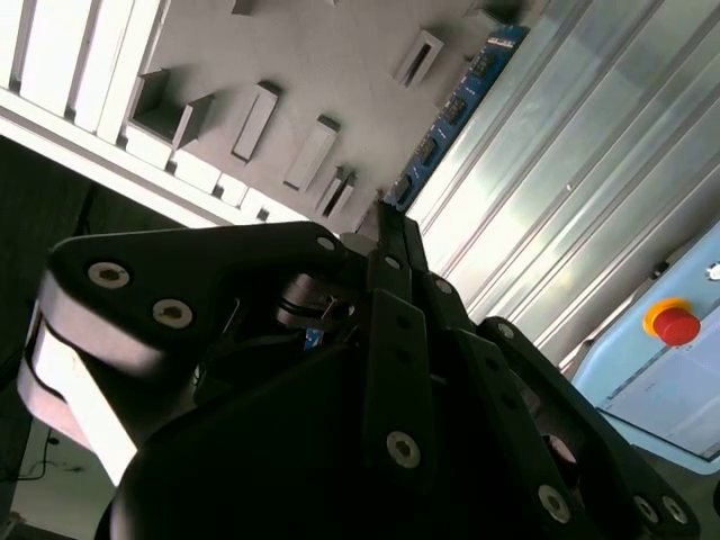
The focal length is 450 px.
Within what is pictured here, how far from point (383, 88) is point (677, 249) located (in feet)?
0.911

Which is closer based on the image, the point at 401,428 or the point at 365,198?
the point at 401,428

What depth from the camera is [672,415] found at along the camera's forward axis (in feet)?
1.366

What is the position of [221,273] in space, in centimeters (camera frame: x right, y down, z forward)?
(-2.7, 0.2, 8.8)

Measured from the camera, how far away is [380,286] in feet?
0.363

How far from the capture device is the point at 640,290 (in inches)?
14.41

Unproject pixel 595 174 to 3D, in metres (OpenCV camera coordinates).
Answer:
(0.182, -0.070, 0.340)

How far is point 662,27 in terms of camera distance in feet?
0.954

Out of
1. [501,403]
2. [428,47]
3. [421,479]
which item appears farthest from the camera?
[428,47]

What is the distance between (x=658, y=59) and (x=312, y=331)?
325 mm

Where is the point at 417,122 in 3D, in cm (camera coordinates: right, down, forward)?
(4.3, -10.3, 31.9)

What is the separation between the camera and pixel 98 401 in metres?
0.070

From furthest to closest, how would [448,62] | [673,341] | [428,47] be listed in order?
[673,341] > [448,62] > [428,47]

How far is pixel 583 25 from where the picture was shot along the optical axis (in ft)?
0.958

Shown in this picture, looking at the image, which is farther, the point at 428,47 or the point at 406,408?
the point at 428,47

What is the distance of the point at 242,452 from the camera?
0.203ft

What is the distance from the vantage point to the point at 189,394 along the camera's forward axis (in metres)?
0.076

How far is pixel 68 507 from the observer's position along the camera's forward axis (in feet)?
5.617

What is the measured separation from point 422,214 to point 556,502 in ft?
0.990

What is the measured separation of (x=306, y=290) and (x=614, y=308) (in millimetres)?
377

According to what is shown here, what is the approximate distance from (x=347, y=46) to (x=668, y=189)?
0.268 meters

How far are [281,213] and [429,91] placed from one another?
0.146m

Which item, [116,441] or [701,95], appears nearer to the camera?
[116,441]
